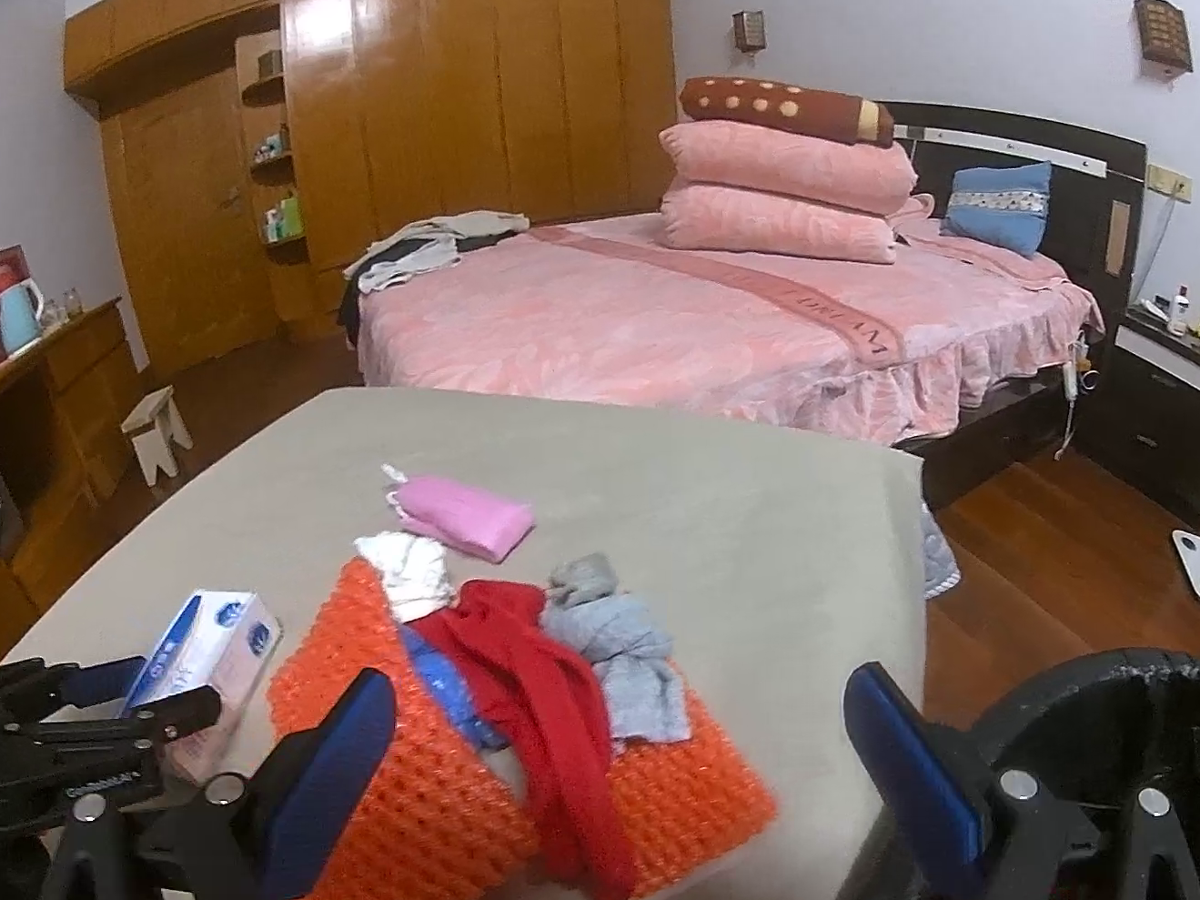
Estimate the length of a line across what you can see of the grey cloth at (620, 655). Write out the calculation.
Actual size ≈ 6.3 cm
Endpoints: (586, 601), (675, 741)
Size in the image = √((675 - 586)² + (741 - 601)²) = 166 px
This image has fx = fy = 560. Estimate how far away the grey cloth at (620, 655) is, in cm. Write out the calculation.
Depth = focal length · actual size / size in the image = 560 · 6.3 / 166 = 21.3 cm
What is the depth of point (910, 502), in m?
0.35
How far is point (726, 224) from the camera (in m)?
1.21
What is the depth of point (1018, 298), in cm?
105.1
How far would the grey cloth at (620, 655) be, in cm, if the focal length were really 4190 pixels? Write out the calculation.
Depth = focal length · actual size / size in the image = 4190 · 6.3 / 166 = 159.0 cm
